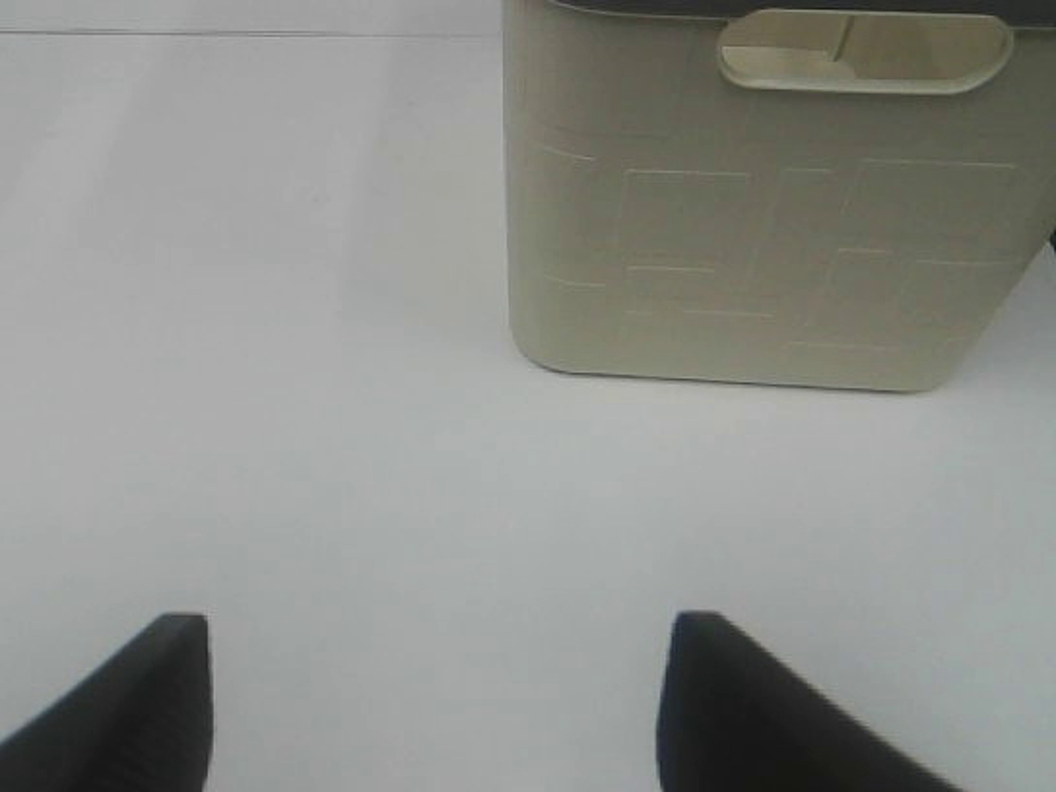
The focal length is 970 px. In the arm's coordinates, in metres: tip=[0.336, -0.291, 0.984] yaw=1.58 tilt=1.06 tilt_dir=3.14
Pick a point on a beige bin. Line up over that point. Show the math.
Beige bin: pixel (759, 195)
Where the gripper would land: below the picture
Gap right in the picture ≈ 0.131 m
Gap up in the picture ≈ 0.253 m
Picture right, in the arm's axes = (cos(yaw), sin(yaw)) = (cos(1.58), sin(1.58)) = (-0.009, 1.000)
Picture up, in the arm's axes = (-sin(yaw), cos(yaw)) = (-1.000, -0.009)
Move = gap right · picture right + gap up · picture up = 0.131 · (-0.009, 1.000) + 0.253 · (-1.000, -0.009) = (-0.254, 0.129) m
Goal = tip + move = (0.336, -0.291) + (-0.254, 0.129) = (0.082, -0.162) m
Distance to move = √((-0.254)² + 0.129²) = 0.285 m
Lined up to begin with (within 0.02 m)? 0.285 ≥ 0.02, so no
